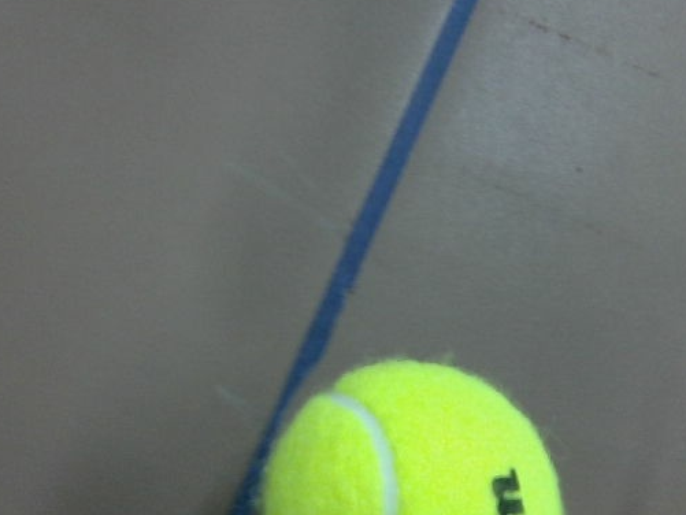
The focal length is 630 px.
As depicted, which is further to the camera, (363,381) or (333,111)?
(333,111)

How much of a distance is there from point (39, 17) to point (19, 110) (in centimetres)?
4.5

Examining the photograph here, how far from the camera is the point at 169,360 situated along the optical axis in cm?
26.5

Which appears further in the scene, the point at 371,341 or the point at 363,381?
the point at 371,341

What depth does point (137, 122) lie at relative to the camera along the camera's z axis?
0.279 metres

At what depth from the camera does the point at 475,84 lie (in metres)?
0.285

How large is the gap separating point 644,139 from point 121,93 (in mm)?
236

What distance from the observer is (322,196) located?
276 mm

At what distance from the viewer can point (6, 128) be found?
0.911 ft

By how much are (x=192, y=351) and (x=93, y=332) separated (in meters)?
0.042

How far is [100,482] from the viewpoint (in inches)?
10.18

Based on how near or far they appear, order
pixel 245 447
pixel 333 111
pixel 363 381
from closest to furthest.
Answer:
pixel 363 381 → pixel 245 447 → pixel 333 111

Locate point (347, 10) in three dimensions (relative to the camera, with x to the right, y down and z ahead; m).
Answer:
(0.002, -0.115, 0.289)

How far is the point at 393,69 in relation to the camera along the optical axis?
0.935ft

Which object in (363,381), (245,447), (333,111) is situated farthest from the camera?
(333,111)

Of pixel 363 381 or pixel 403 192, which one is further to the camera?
pixel 403 192

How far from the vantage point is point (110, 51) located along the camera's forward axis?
0.930ft

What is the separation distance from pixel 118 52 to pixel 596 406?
25.9 centimetres

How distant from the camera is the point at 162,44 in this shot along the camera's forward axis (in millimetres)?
284

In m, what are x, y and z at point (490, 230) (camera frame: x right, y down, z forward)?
(0.065, -0.012, 0.276)

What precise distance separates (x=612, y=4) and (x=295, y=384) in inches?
8.97

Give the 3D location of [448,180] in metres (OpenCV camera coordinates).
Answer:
(0.047, -0.034, 0.278)

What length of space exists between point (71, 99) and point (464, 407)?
227 millimetres
